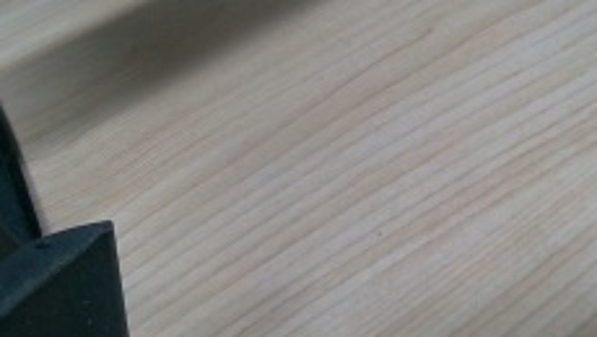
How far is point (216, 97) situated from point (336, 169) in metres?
0.072

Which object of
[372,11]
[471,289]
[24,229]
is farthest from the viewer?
[372,11]

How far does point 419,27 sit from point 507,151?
8.2 cm

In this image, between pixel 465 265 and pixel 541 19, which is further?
pixel 541 19

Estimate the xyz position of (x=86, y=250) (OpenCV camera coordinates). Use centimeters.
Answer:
(-3.1, 1.2, 8.4)

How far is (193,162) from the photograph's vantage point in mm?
212

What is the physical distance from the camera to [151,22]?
0.302m

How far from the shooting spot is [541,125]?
0.179m

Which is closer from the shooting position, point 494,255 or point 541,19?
point 494,255

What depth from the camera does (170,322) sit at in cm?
16.2

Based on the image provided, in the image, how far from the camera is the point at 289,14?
0.272 metres

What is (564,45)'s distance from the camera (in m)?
0.203

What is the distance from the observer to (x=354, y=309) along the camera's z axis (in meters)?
0.150

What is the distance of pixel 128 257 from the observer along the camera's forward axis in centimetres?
18.4

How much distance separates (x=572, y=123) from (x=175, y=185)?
136mm

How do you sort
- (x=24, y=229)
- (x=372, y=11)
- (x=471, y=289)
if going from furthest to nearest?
(x=372, y=11)
(x=24, y=229)
(x=471, y=289)

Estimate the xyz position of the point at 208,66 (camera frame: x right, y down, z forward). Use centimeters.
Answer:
(-3.9, -4.5, 25.6)

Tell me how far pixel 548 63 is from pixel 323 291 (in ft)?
0.386

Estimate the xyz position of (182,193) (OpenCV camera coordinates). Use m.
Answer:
(-0.040, 0.009, 0.200)

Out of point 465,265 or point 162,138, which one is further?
point 162,138

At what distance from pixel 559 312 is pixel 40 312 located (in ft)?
0.381

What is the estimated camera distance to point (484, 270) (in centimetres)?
14.7
